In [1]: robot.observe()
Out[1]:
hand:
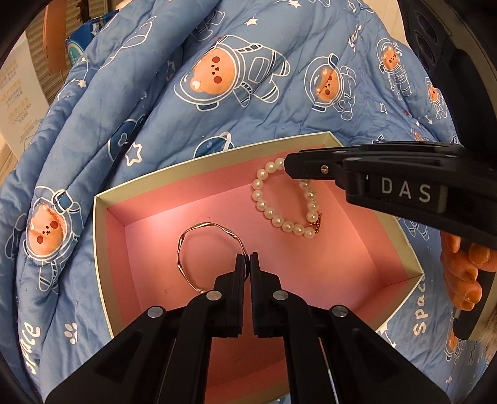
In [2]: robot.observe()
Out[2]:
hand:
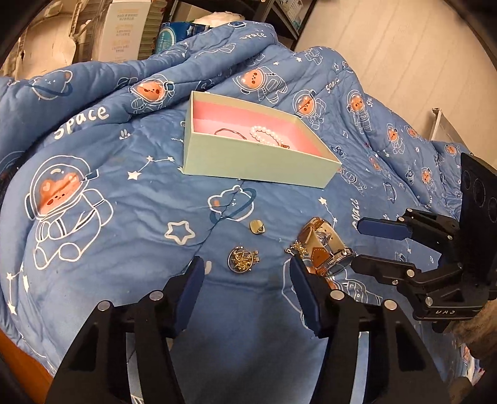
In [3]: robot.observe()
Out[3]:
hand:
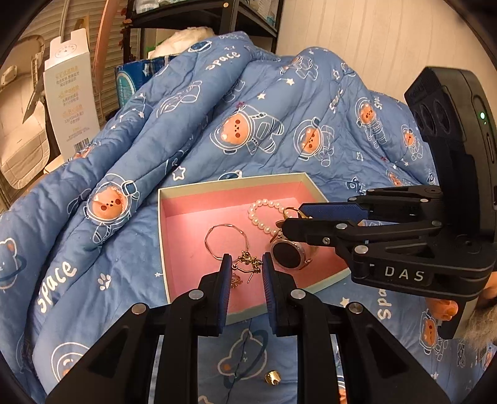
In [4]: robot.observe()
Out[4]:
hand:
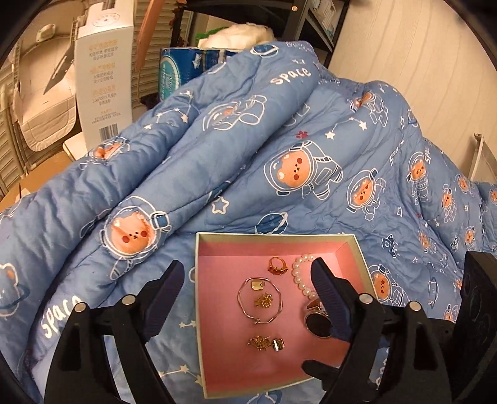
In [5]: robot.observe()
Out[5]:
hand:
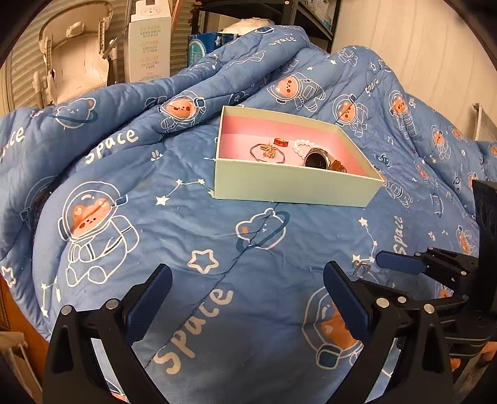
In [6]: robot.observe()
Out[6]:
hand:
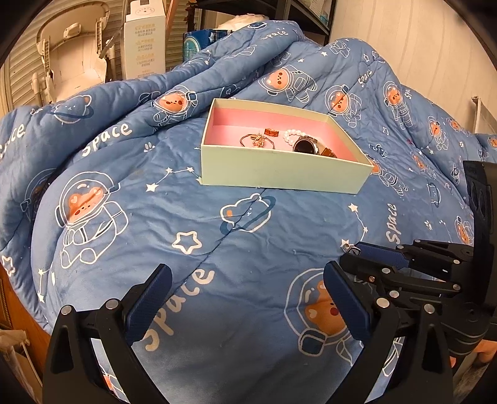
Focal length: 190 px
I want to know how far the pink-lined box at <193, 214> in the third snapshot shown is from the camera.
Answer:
24.4 cm
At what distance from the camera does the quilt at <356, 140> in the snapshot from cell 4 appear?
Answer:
22.2 cm
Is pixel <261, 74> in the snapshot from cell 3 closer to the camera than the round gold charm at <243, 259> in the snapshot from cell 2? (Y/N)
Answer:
N
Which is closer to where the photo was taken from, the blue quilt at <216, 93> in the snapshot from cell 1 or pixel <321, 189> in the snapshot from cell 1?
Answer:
the blue quilt at <216, 93> in the snapshot from cell 1
